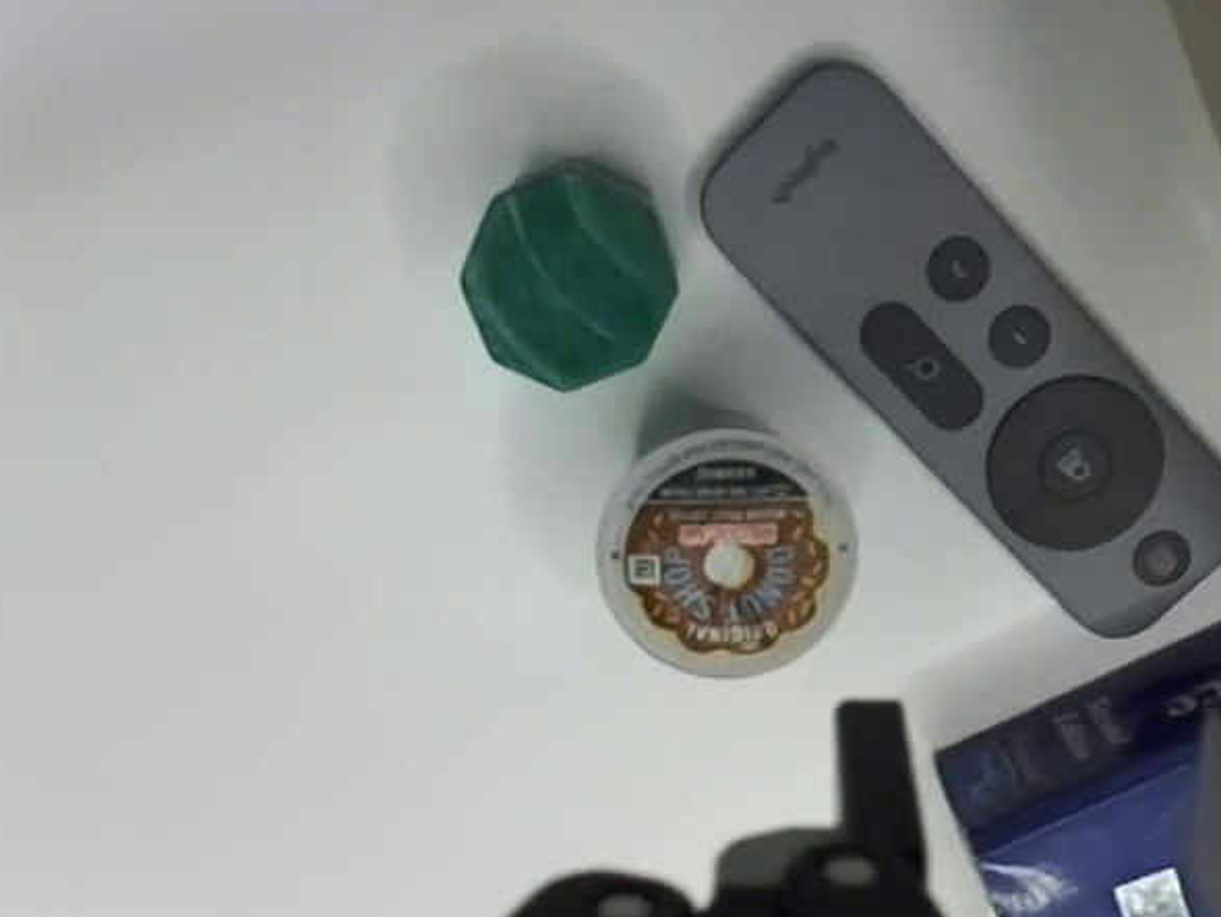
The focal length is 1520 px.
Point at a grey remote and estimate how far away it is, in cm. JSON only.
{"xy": [919, 212], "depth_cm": 31.3}
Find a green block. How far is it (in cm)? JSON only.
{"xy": [572, 272], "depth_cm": 27.8}
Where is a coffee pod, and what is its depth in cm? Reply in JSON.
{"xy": [727, 553], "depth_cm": 29.1}
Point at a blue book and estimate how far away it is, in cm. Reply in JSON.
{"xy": [1157, 810], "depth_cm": 31.8}
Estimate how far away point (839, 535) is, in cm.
29.2
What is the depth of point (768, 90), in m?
0.307
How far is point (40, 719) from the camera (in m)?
0.344
